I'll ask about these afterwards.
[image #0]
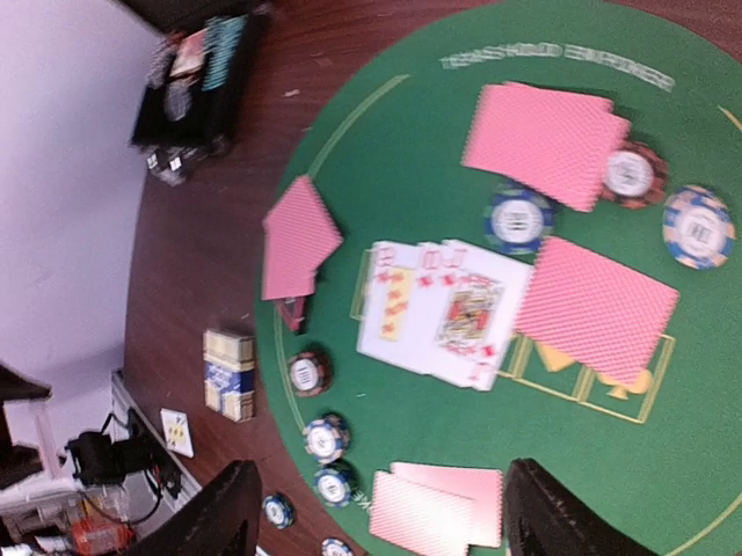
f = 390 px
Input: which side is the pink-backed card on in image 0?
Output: right
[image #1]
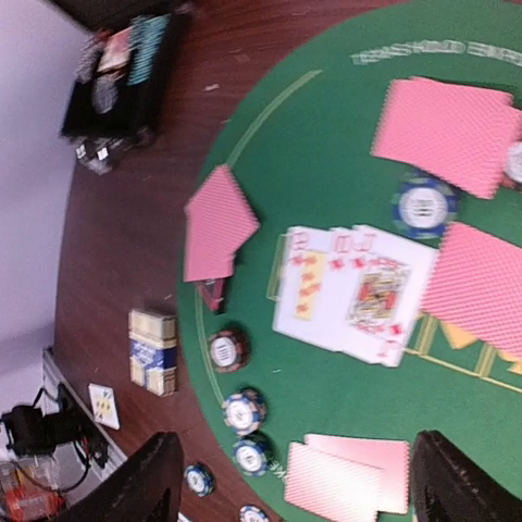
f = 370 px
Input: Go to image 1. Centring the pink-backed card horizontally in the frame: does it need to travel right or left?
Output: left
